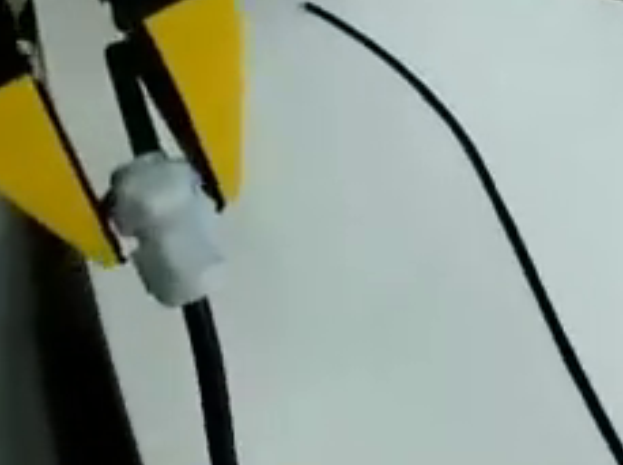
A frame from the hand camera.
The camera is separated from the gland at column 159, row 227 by 11.8 cm.
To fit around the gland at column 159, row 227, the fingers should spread 2.2 cm.
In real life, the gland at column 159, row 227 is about 3.3 cm long.
